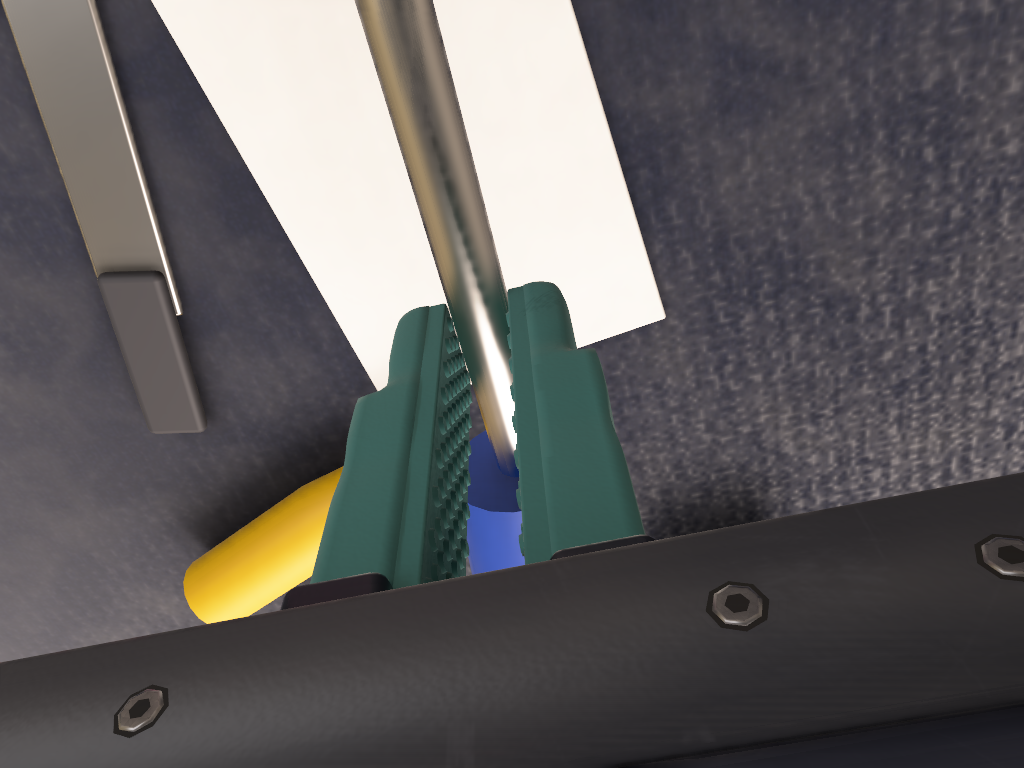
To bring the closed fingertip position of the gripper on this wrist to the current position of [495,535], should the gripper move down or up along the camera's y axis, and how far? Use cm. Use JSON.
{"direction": "down", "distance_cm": 4.3}

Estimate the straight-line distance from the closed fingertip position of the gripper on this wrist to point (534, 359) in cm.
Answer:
3.4

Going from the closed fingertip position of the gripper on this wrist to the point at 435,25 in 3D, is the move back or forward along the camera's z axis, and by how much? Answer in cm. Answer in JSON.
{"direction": "back", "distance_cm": 3.3}

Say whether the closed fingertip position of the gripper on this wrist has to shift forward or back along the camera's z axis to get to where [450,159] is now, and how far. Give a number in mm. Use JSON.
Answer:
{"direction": "back", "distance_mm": 25}

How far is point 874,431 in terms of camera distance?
409mm

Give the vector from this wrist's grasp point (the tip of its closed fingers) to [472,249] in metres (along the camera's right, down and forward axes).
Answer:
(-0.002, -0.015, -0.016)

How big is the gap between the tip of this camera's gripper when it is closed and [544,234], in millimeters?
196

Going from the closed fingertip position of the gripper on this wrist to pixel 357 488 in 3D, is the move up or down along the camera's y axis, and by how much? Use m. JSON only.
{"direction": "down", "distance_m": 0.024}

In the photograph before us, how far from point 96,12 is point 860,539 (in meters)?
0.329

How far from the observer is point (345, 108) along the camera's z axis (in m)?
0.305

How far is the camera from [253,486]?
16.38 inches

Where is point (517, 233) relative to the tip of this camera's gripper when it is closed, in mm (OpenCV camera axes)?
(7, -59, 185)

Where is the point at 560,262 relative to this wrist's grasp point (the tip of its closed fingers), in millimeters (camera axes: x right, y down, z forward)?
(27, -47, 193)

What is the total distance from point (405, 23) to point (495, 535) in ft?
0.332

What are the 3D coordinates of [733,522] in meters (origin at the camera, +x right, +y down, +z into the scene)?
(0.132, 0.083, 0.443)

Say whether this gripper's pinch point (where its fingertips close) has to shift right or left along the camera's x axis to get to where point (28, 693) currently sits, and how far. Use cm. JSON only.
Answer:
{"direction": "left", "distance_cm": 3.9}

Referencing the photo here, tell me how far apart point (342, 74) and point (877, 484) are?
360 millimetres

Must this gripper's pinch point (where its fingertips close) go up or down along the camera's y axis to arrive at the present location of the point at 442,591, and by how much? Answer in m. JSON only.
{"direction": "down", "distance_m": 0.028}

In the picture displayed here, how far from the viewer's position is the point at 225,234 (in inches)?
13.23

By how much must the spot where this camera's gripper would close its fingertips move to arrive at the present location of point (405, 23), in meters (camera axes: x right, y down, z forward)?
(-0.012, -0.046, -0.037)
